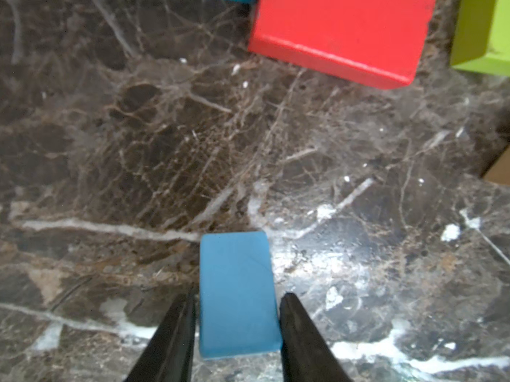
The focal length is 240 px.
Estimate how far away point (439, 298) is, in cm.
12.0
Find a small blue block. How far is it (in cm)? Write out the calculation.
Position in the image: (239, 322)
Edge pixels: (200, 297), (274, 291)
Apparent size = √((274 − 200)² + (297 − 291)²) = 74 px
Real size ≈ 2.7 cm
Distance from the camera = focal length × real size / apparent size = 240 × 2.7 / 74 = 8.8 cm
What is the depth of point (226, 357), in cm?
8.1
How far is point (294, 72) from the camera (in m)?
0.10
